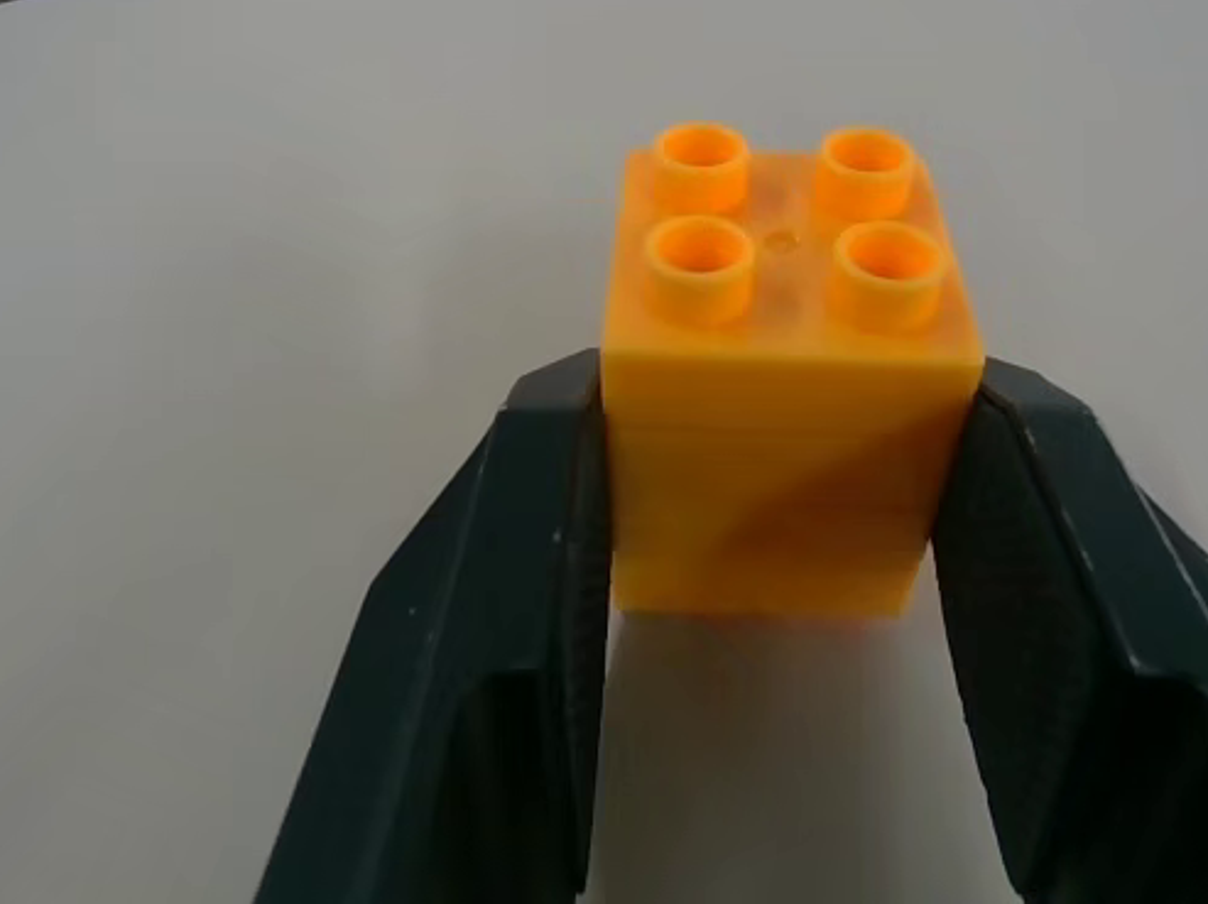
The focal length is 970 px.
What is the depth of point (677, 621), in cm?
9.5
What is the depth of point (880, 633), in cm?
9.5
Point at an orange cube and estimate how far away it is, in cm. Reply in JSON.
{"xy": [792, 354], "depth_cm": 7.8}
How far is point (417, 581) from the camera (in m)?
0.065
